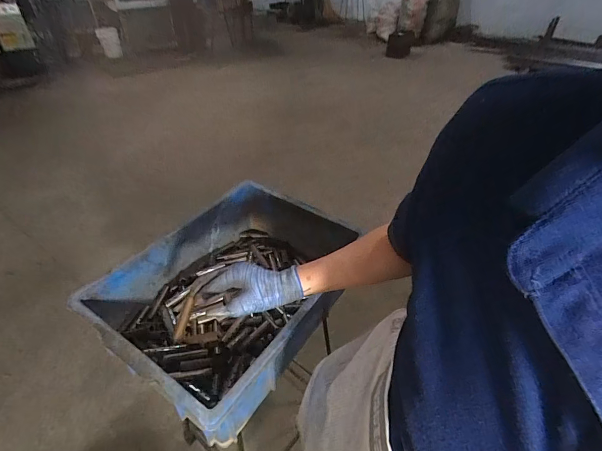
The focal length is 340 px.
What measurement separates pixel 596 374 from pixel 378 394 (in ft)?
0.711

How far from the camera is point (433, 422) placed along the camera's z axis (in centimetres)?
21.9

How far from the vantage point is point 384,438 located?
0.276 meters

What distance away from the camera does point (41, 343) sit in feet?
4.738

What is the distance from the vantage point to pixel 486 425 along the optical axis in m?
0.184

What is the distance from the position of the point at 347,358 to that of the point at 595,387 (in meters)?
0.371

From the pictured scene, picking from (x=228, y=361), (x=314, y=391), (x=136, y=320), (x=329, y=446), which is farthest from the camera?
(x=136, y=320)

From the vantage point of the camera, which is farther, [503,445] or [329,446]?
[329,446]

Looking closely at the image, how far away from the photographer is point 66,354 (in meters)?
1.410

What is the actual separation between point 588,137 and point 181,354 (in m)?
0.631

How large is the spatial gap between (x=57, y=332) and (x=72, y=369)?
19.2 centimetres

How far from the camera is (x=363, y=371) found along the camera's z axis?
0.418 meters

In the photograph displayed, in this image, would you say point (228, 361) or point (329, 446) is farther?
point (228, 361)

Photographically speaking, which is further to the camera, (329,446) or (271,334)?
(271,334)

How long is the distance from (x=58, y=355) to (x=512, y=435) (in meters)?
1.738

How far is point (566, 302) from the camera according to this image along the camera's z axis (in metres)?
0.138

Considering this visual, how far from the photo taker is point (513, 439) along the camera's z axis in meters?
0.171

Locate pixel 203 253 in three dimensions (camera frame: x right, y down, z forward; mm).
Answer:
(-238, 70, 821)

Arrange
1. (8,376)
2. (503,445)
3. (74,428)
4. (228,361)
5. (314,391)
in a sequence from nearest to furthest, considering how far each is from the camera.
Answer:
(503,445), (314,391), (228,361), (74,428), (8,376)

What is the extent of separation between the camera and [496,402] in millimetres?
179

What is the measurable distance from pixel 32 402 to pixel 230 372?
44.68 inches

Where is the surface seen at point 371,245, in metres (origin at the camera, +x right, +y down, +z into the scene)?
(0.096, 0.027, 0.457)

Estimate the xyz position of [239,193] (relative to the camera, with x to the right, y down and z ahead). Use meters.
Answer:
(-0.155, -0.082, 0.851)
